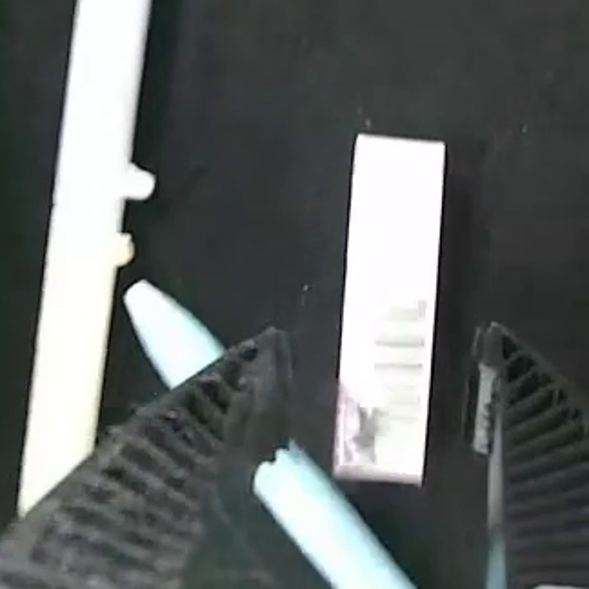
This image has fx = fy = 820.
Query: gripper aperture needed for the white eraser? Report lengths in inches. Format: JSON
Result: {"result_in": 0.7}
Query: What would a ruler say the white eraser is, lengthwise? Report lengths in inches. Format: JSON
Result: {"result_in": 2.6}
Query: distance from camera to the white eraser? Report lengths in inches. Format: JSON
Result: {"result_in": 6.1}
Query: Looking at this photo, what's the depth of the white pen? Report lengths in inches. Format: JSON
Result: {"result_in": 6.2}
